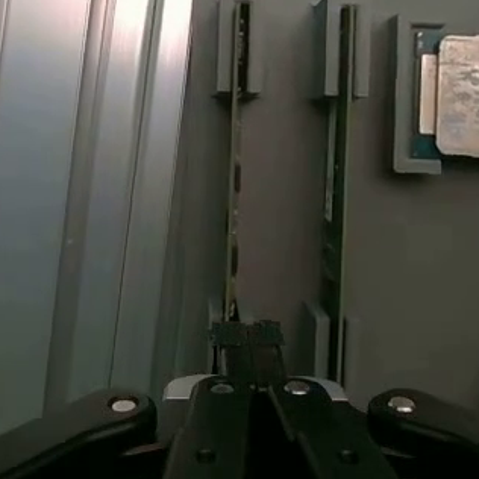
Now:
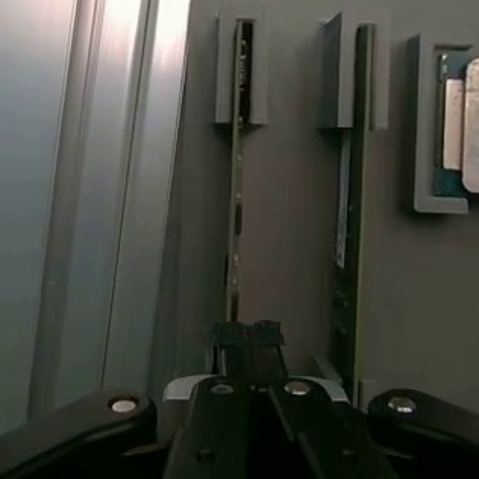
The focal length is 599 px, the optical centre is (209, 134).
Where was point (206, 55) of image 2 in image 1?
[208, 35]
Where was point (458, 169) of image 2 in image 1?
[432, 133]
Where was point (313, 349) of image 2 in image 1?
[304, 295]
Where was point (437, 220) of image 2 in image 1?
[414, 180]
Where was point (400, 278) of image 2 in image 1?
[383, 233]
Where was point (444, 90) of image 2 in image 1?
[420, 63]
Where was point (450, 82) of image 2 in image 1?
[425, 57]
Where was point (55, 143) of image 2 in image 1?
[73, 115]
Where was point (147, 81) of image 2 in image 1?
[156, 59]
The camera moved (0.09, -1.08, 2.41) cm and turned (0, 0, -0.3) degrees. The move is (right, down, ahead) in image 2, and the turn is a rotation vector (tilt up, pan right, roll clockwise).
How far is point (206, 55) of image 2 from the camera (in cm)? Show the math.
In image 1: (208, 35)
Lens distortion: small
Corrected for the turn = (208, 35) rotated by (0, 0, 0.3) degrees = (209, 35)
Shift in y = 35 - 55 = -20 px
Pixels from centre = 35 - 134 = -99 px
Depth = (focal length × move down - pixels from centre × move ahead) / shift = (599 × (-1.08) - (-99) × 2.41) / (-20) = (-646.92 - (-238.59)) / (-20) = -408.33 / (-20) = 20.4 cm
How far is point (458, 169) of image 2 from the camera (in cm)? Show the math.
In image 1: (432, 133)
Lens distortion: small
Corrected for the turn = (432, 133) rotated by (0, 0, 0.3) degrees = (432, 134)
Shift in y = 134 - 169 = -35 px
Pixels from centre = 134 - 134 = 0 px
Depth = (focal length × move down - pixels from centre × move ahead) / shift = (599 × (-1.08) - 0 × 2.41) / (-35) = (-646.92 - 0) / (-35) = -646.92 / (-35) = 18.5 cm
